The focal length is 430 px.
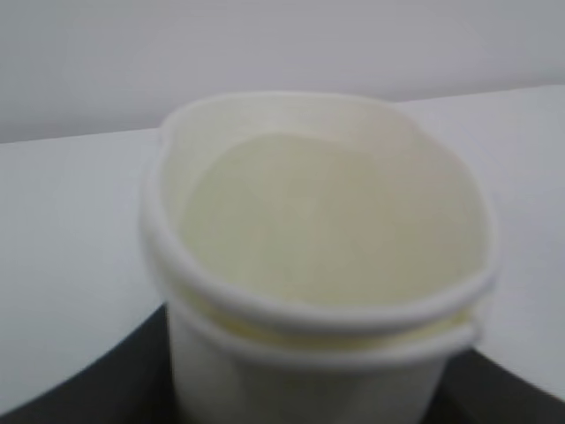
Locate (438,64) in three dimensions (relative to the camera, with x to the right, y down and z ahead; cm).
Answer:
(12.6, -10.8, 35.4)

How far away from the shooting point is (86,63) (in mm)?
275

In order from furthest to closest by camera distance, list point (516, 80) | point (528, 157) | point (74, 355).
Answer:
point (516, 80)
point (528, 157)
point (74, 355)

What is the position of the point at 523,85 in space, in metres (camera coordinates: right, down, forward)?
(0.217, -0.102, 0.396)

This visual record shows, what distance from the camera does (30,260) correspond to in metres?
0.175

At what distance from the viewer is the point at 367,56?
0.331m

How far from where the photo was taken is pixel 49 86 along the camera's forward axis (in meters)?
0.276

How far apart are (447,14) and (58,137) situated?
0.962 feet

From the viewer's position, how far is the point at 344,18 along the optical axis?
12.09 inches

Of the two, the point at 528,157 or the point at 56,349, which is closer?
the point at 56,349

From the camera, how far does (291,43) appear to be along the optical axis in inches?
12.09

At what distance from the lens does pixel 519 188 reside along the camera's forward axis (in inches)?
9.20

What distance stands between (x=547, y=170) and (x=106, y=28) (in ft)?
0.901

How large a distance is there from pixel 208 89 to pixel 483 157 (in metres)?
0.187

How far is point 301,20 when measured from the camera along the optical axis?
299 millimetres

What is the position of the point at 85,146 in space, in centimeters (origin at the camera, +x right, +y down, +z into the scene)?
(-12.1, -3.1, 26.7)

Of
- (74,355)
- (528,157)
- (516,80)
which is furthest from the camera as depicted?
(516,80)

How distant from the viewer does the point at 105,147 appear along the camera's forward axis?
266mm

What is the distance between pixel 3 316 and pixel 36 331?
0.016 metres

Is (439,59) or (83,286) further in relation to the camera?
(439,59)

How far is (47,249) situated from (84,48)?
0.146 m

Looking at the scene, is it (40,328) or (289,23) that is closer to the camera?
(40,328)
